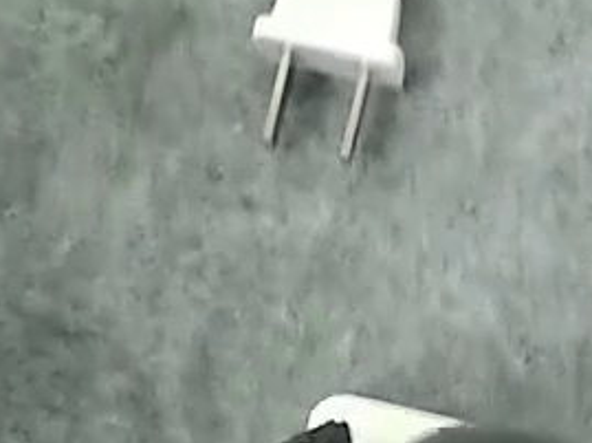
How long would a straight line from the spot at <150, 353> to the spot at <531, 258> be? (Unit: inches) 2.5
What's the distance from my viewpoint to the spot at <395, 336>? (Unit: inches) 6.4
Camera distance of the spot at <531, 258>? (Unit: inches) 6.3
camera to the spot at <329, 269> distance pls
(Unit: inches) 6.5
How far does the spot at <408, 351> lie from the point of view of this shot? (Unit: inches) 6.3
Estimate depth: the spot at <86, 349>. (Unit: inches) 6.7
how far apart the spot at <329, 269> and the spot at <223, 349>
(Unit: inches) 0.9
